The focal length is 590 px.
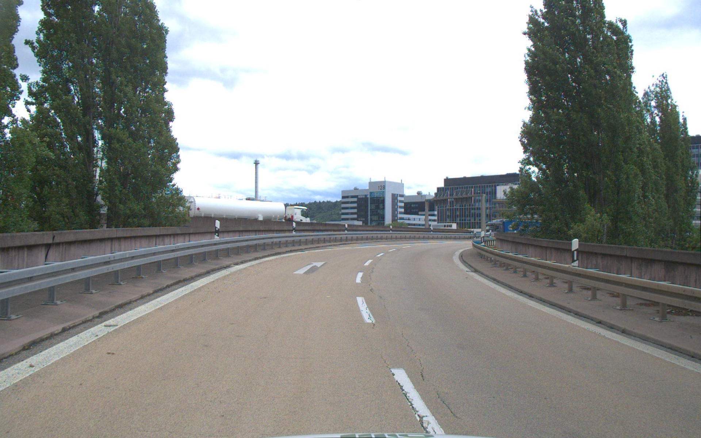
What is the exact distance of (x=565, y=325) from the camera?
9.53 m

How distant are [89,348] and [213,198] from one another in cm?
5940

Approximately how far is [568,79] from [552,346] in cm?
2147

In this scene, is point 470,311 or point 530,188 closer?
point 470,311

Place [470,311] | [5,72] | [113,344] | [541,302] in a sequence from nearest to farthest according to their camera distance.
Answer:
1. [113,344]
2. [470,311]
3. [541,302]
4. [5,72]

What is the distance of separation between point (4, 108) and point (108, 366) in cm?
2048

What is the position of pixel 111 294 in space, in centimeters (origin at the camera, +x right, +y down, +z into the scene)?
(-431, 133, 1036)

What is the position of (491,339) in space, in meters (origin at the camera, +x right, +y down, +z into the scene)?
(1.86, 1.63, 8.12)

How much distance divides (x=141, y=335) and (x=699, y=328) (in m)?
7.99

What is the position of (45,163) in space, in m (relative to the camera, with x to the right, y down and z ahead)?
(-14.57, -2.32, 27.61)

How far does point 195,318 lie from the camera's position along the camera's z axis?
876 cm

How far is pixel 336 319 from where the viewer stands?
927 centimetres

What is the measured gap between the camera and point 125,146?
2850 centimetres

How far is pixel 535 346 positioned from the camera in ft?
25.4

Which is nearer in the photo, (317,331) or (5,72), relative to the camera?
(317,331)

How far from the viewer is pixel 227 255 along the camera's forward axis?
70.3 ft

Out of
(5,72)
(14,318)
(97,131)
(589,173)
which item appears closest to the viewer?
(14,318)

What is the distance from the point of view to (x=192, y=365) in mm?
6128

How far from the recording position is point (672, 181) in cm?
5447

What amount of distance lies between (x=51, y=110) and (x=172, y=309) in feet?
76.6

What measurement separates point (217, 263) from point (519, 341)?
11378 millimetres

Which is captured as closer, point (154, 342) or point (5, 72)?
point (154, 342)

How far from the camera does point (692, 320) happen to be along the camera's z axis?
31.2 feet
